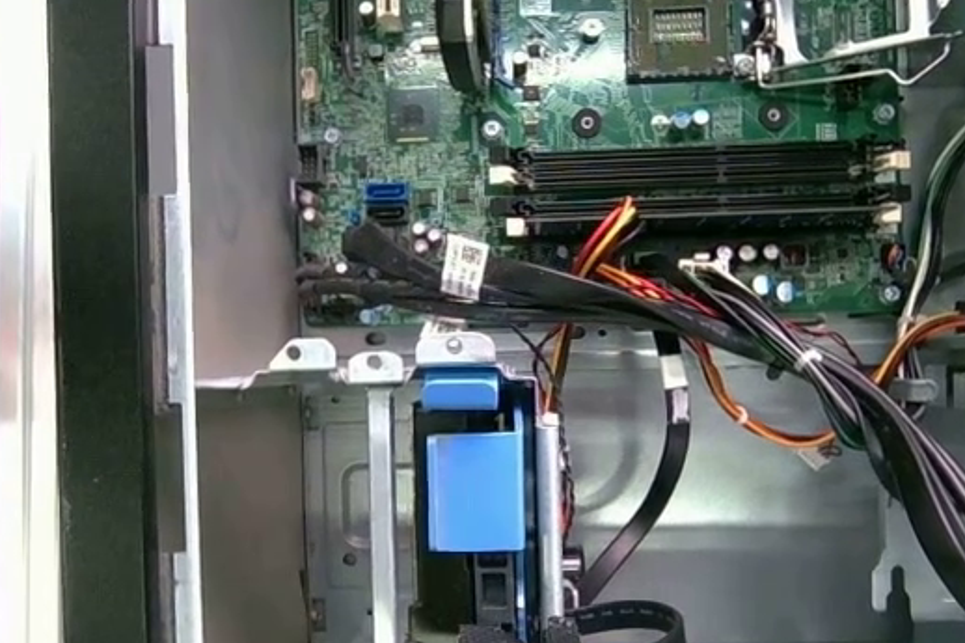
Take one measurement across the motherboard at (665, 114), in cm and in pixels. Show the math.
Physical size ≈ 24.2 cm
Opposite edges: (299, 114), (900, 114)
Size in pixels = 900 − 299 = 601 px
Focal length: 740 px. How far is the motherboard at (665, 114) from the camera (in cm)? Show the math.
Depth = focal length × physical size / size in pixels = 740 × 24.2 / 601 = 29.8 cm
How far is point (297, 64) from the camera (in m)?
0.307
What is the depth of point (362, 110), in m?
0.305
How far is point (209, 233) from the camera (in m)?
0.225
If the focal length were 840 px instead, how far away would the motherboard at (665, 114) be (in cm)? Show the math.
Depth = focal length × physical size / size in pixels = 840 × 24.2 / 601 = 33.8 cm
